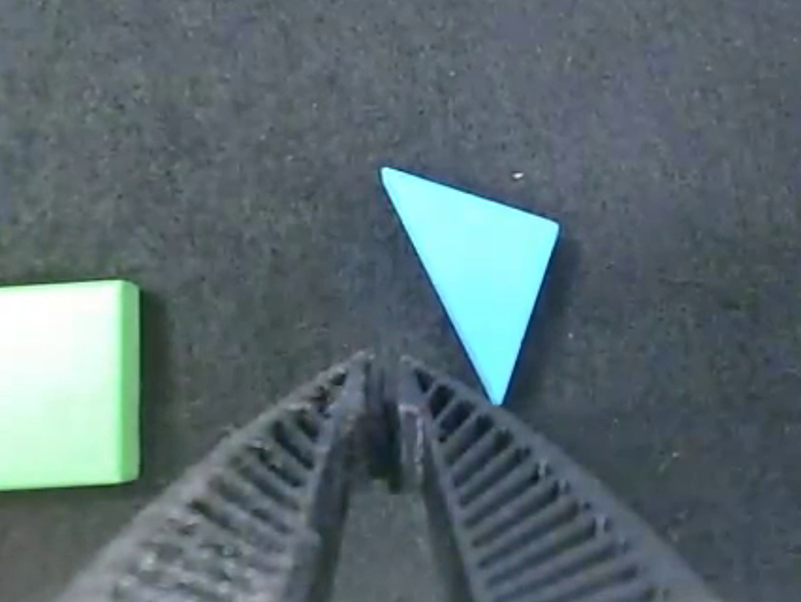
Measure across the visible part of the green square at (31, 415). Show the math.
True size ≈ 3.5 cm
Endpoints: (31, 286), (31, 488)
Apparent size = 488 - 286 = 202 px
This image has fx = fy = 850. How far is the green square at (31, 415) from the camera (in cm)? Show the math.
Distance = focal length * true size / apparent size = 850 * 3.5 / 202 = 14.7 cm
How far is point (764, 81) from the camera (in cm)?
16.5
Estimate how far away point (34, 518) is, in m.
0.156
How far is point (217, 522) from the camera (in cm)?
9.5
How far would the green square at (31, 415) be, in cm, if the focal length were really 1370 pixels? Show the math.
Distance = focal length * true size / apparent size = 1370 * 3.5 / 202 = 23.7 cm
